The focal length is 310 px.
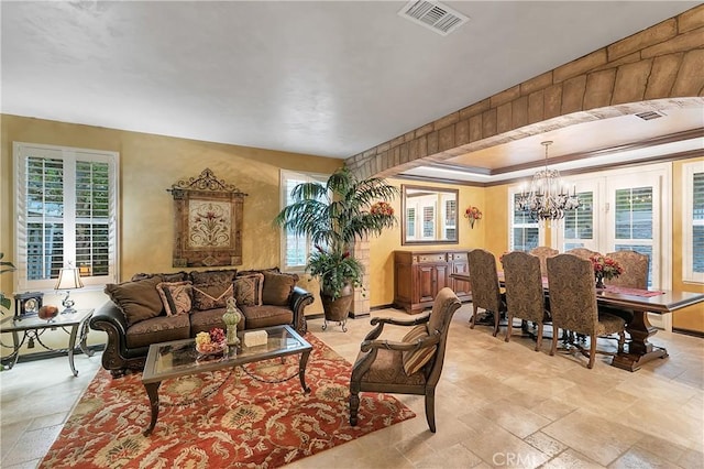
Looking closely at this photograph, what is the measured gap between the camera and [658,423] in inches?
90.6

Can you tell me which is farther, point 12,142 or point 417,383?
point 12,142

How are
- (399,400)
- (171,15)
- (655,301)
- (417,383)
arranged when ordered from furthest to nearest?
1. (655,301)
2. (399,400)
3. (417,383)
4. (171,15)

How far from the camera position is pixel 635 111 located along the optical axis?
221 cm

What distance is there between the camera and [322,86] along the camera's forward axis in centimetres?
273

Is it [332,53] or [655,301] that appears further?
[655,301]

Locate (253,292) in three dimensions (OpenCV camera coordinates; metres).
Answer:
(-1.25, 0.73, 4.01)

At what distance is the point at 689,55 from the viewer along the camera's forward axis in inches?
71.1

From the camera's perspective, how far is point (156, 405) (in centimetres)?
219

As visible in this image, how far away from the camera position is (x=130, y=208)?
3920 millimetres

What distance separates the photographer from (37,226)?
3500 millimetres

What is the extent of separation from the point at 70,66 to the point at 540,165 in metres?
6.18

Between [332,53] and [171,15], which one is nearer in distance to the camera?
[171,15]

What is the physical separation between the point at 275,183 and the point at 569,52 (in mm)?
3766

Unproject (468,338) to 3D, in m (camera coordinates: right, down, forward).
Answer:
(1.54, 1.38, 4.18)

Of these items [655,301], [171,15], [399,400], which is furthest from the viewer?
[655,301]

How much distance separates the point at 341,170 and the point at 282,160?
3.11ft

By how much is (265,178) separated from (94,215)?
2116 mm

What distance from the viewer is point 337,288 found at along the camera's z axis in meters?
4.34

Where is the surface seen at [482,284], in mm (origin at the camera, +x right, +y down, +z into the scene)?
(1827, 701, 4414)

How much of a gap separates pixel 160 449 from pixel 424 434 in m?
1.74

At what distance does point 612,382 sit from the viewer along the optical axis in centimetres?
293

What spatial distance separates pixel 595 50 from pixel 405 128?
75.9 inches
